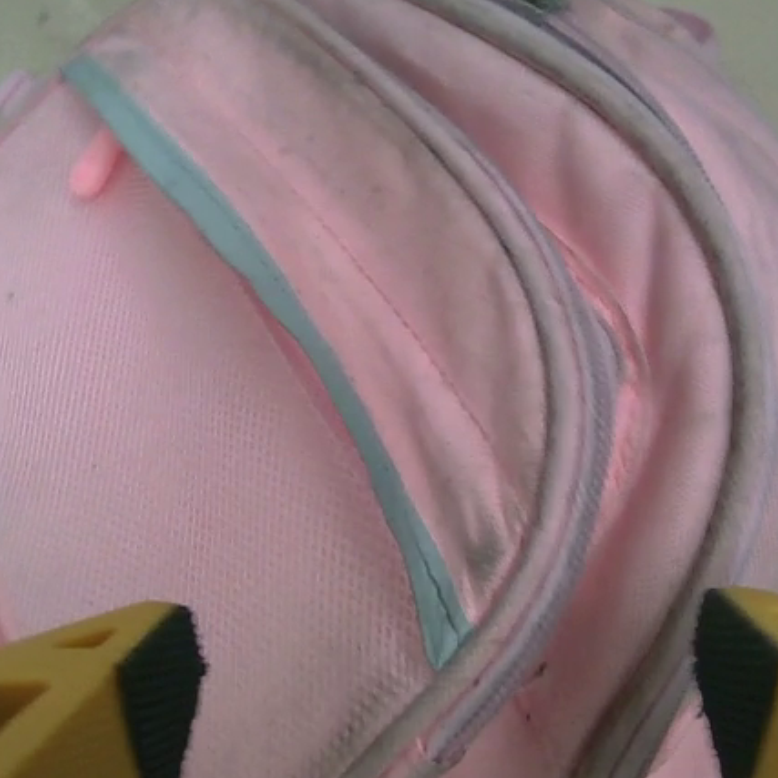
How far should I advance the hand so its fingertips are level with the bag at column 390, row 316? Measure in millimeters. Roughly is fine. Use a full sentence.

Measured along the approach axis, the fingertips are short of the bag by 66mm.

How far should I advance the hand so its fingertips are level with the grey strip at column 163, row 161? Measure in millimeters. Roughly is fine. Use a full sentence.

Measured along the approach axis, the fingertips are short of the grey strip at column 163, row 161 by 103mm.

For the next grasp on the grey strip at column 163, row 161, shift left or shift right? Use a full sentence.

Aligning the TCP with the grey strip at column 163, row 161 requires a shift to the left.

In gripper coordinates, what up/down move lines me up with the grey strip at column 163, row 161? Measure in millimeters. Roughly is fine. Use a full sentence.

In gripper coordinates, the vertical correction needed to align with the grey strip at column 163, row 161 is 42mm up.

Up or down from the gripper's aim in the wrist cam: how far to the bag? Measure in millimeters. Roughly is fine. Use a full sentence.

To line the gripper up with the bag in its own frame, it must move 17mm up.

